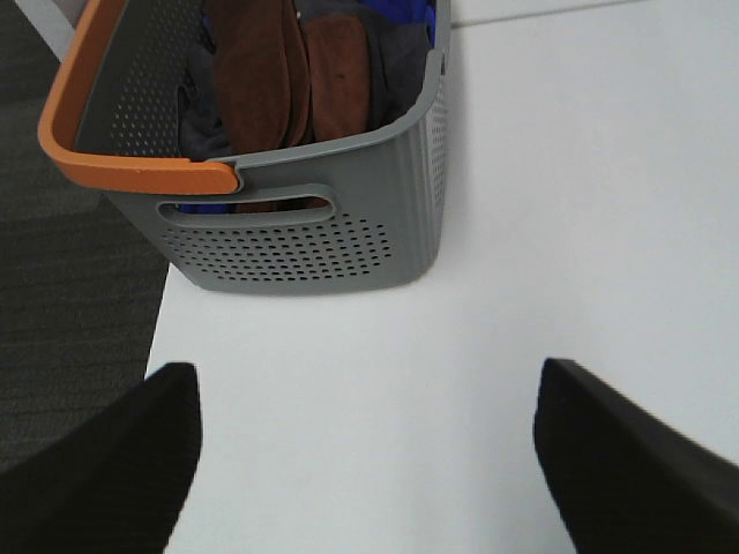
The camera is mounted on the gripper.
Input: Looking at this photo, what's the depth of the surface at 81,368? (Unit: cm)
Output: 139.3cm
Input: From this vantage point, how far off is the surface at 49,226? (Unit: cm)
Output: 167.6cm
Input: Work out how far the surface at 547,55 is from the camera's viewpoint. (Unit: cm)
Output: 61.1cm
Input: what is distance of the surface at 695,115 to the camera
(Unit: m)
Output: 0.533m
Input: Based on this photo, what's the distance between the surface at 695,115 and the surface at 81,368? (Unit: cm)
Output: 137.9cm
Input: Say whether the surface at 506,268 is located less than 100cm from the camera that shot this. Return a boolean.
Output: true
